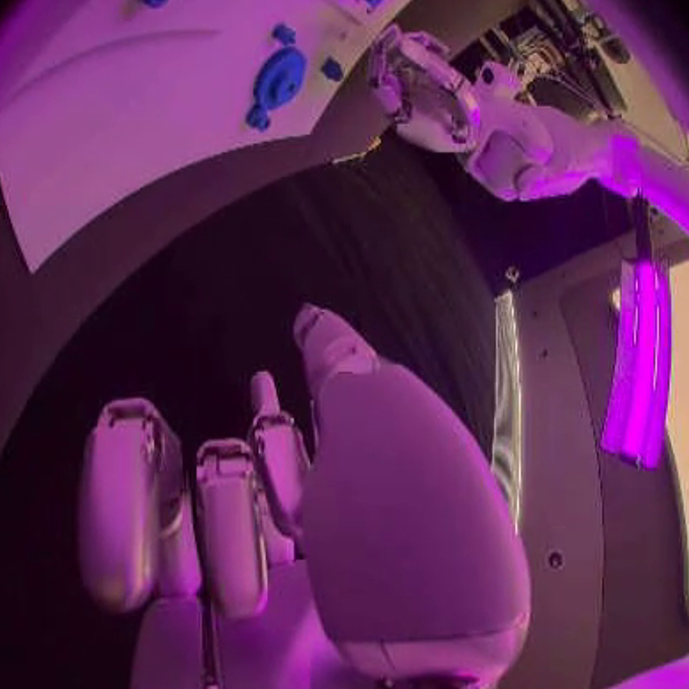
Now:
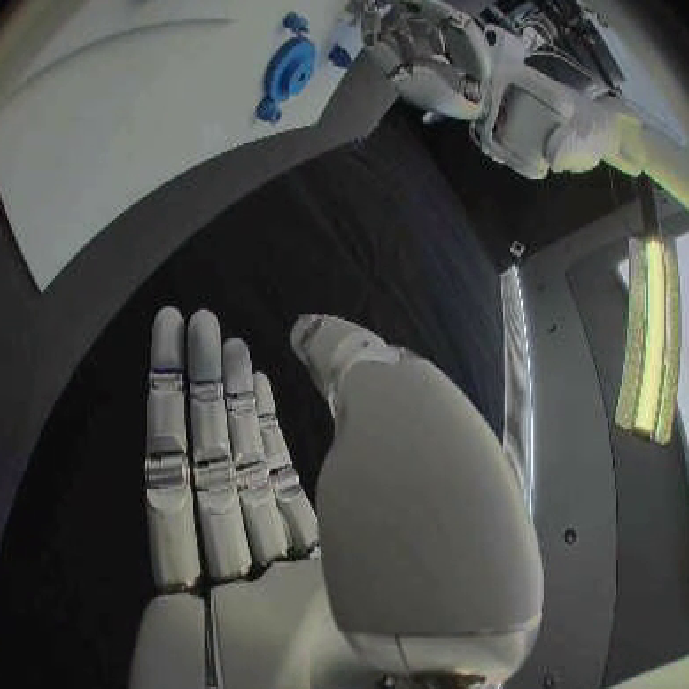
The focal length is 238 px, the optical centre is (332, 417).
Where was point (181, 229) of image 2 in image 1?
[172, 224]
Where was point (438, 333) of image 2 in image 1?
[428, 351]
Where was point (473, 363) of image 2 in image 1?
[463, 384]
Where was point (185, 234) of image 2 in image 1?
[176, 230]
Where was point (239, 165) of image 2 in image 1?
[232, 168]
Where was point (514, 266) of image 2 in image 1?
[509, 291]
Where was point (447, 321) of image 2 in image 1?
[438, 340]
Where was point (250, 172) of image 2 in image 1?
[243, 176]
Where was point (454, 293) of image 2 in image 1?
[447, 313]
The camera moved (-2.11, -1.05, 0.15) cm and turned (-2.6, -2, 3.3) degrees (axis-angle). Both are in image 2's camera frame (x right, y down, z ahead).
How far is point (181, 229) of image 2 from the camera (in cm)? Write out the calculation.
In image 1: (172, 224)
Lens distortion: too large to triangulate
Depth: about 20.8 cm
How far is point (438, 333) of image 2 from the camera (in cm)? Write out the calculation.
In image 1: (428, 351)
Lens distortion: too large to triangulate
Depth: about 106.7 cm
